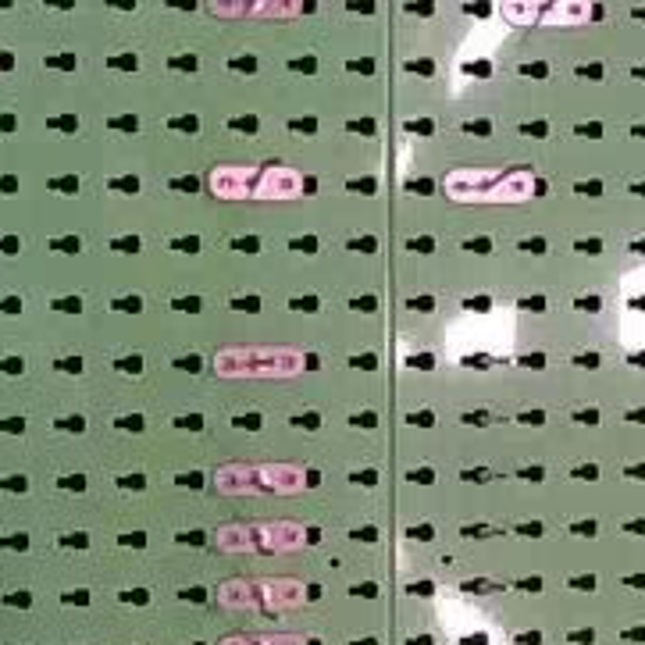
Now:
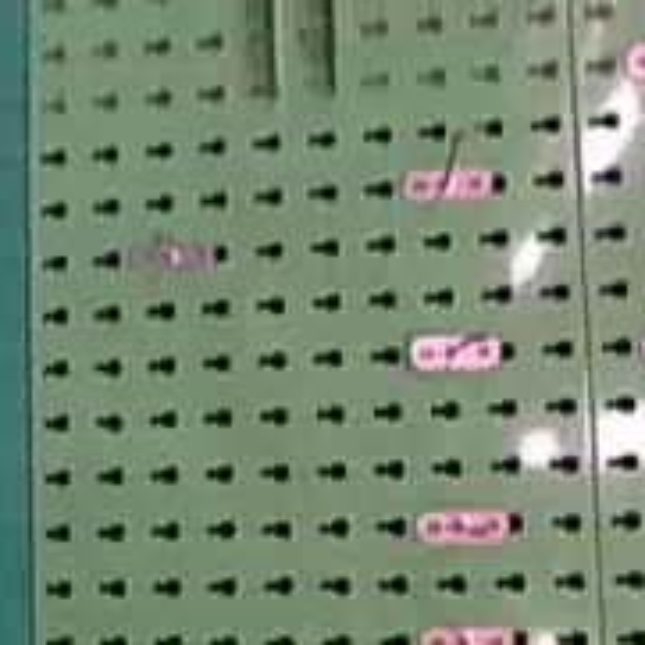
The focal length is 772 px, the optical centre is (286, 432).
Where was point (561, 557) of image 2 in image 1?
[355, 395]
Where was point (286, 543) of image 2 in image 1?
[77, 379]
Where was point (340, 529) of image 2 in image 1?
[134, 364]
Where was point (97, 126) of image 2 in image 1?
out of view
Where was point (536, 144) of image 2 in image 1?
out of view
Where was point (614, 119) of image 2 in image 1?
out of view
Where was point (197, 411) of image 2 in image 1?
out of view
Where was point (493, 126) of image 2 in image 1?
out of view
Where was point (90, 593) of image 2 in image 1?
out of view
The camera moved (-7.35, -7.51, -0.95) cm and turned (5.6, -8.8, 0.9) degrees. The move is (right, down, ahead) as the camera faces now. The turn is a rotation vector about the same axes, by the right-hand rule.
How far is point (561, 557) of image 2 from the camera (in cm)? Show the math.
Match in image 1: (355, 395)
Lens distortion: small
With the camera's turn undone = (355, 395) rotated by (-5.6, 8.8, -0.9) degrees = (477, 469)
Parallax in y = 469 - 557 = -88 px
Pixels from centre = 469 - 432 = 37 px
Depth = (focal length · move down - pixels from centre · move ahead) / parallax = (772 · (-7.51) - 37 · (-0.95)) / (-88) = (-5797.72 - (-35.15)) / (-88) = -5762.57 / (-88) = 65.5 cm
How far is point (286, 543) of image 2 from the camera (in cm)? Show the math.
Match in image 1: (77, 379)
Lens distortion: small
With the camera's turn undone = (77, 379) rotated by (-5.6, 8.8, -0.9) degrees = (200, 457)
Parallax in x = 200 - 286 = -86 px
Pixels from centre = 200 - 286 = -86 px
Depth = (focal length · move right - pixels from centre · move ahead) / parallax = (772 · (-7.35) - (-86) · (-0.95)) / (-86) = (-5674.2 - 81.7) / (-86) = -5755.9 / (-86) = 66.9 cm
